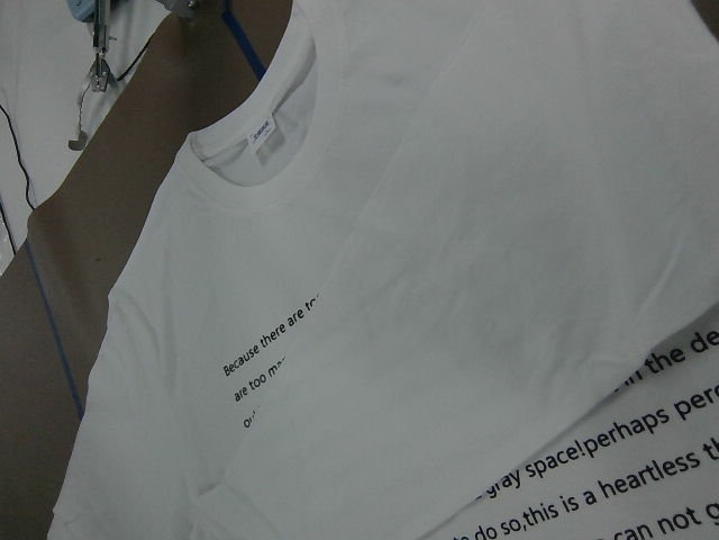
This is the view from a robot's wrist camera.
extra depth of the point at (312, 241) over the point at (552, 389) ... 10.0 cm
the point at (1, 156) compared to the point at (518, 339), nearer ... The point at (518, 339)
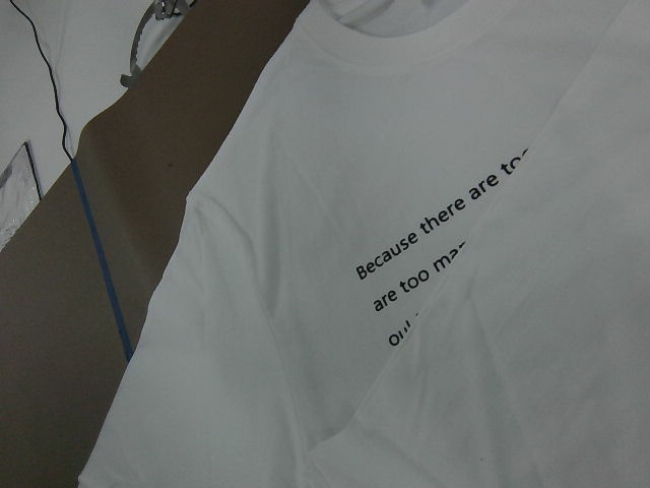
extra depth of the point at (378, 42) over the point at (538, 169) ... 6.8 cm
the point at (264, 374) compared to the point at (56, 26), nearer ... The point at (264, 374)
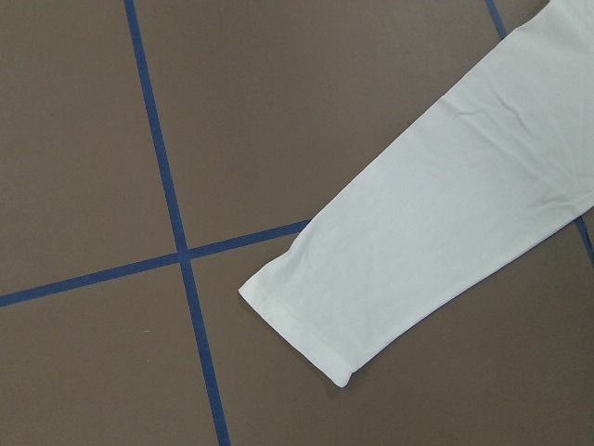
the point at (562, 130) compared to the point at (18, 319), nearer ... The point at (18, 319)
